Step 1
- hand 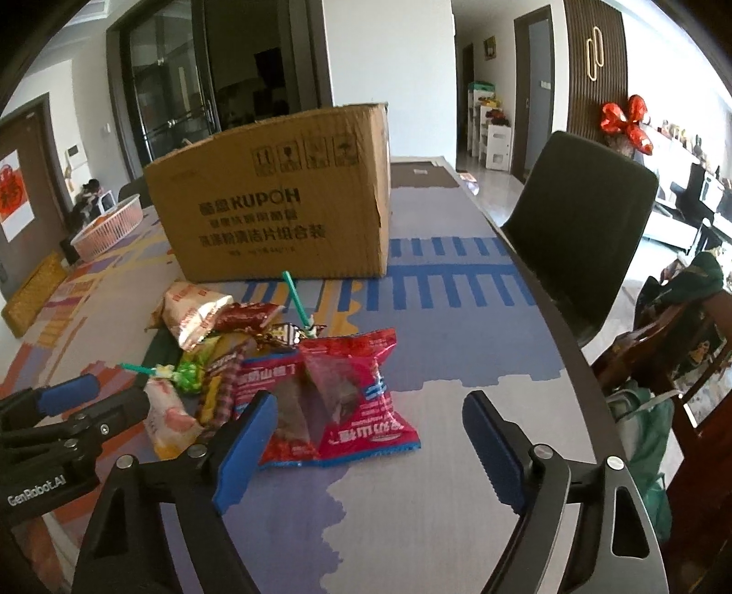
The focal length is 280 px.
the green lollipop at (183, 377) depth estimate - 166 mm.
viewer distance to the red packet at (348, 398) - 143 mm.
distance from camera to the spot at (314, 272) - 258 mm.
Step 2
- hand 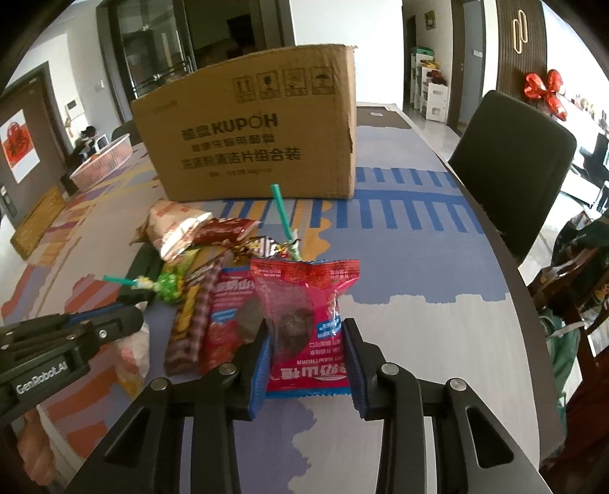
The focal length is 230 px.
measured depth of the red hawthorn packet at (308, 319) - 102 mm.
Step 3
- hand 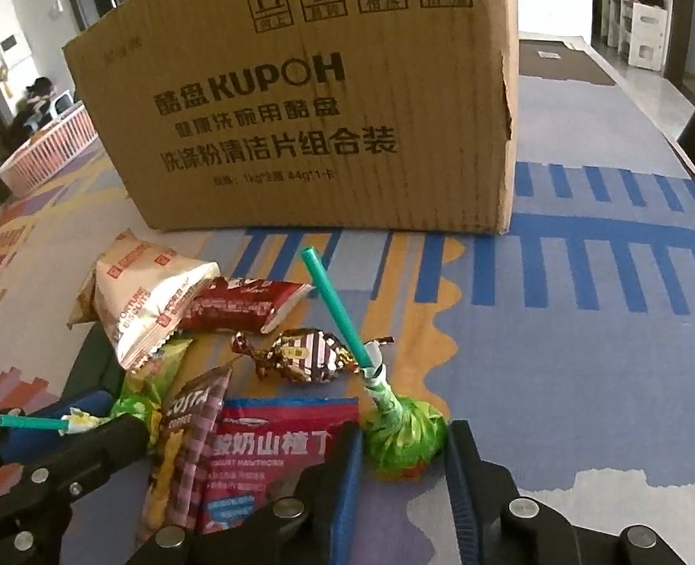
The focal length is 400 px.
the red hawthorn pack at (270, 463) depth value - 115 mm.
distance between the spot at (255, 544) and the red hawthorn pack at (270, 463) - 50 mm.
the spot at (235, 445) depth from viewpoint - 121 mm.
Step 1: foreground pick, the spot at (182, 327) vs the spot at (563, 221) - The spot at (182, 327).
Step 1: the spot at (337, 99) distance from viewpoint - 1068 mm.
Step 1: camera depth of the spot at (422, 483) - 131 mm.
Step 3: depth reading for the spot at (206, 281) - 187 mm.
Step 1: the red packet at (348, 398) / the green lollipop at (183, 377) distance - 124 mm.
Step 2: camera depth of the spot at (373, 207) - 221 mm.
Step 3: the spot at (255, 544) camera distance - 65 mm.
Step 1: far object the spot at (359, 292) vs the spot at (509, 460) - The spot at (359, 292).
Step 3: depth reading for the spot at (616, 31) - 2458 mm.
